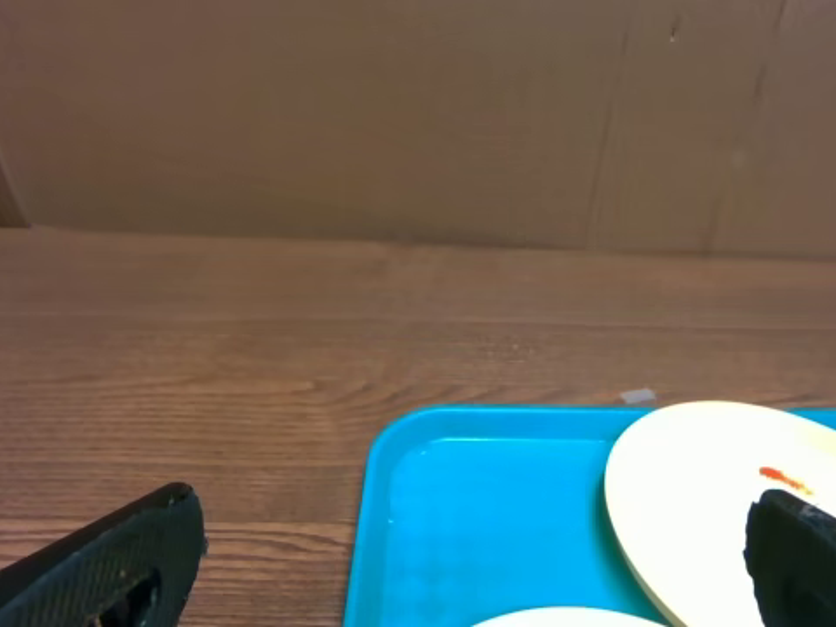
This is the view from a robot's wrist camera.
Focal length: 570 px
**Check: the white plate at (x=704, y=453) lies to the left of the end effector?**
No

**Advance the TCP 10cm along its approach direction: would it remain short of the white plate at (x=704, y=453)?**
Yes

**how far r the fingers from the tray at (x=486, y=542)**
0.205m, roughly.

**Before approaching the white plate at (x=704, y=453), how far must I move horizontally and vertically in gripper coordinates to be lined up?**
You'd move 0.138m to the right and 0.152m down.

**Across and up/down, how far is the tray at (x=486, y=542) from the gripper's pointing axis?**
Move 0.006m to the right and 0.155m down.

